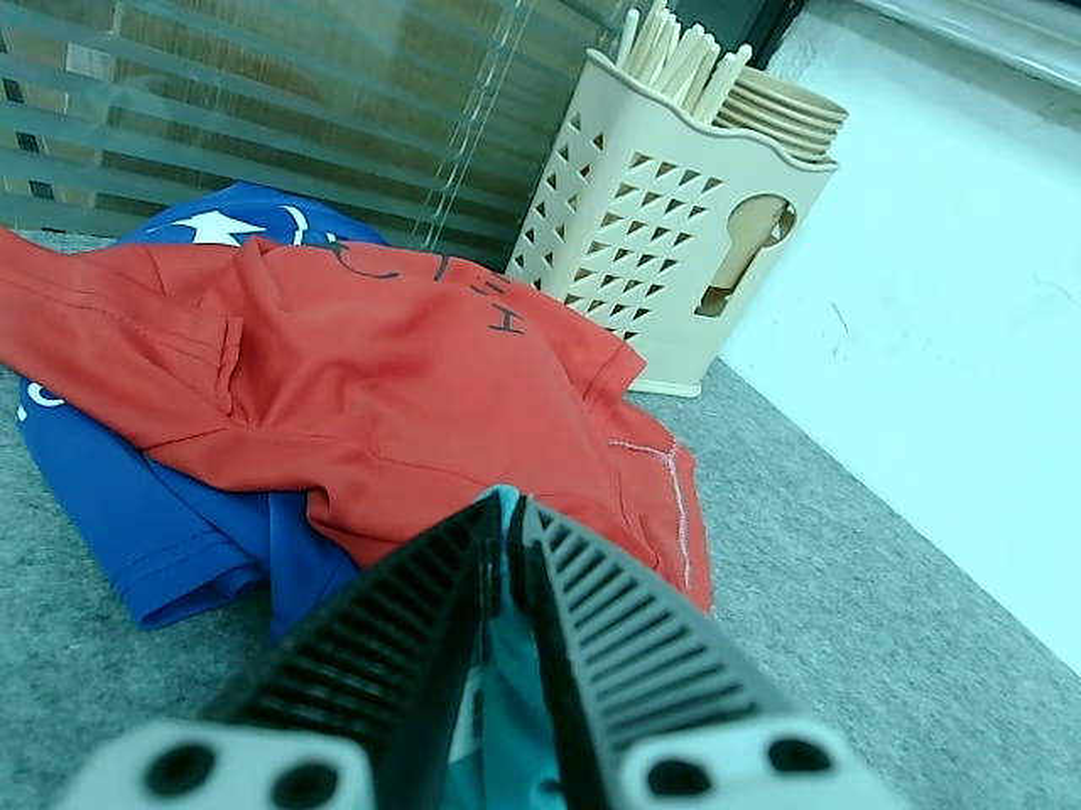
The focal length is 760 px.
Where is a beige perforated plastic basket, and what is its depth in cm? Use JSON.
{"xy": [659, 218], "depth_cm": 40.7}
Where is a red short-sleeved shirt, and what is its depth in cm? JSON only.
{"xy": [372, 388], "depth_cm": 27.2}
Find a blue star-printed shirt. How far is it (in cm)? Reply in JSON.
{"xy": [151, 530], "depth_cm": 21.3}
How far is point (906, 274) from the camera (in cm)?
51.1
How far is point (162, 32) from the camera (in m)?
0.362
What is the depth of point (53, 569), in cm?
20.8
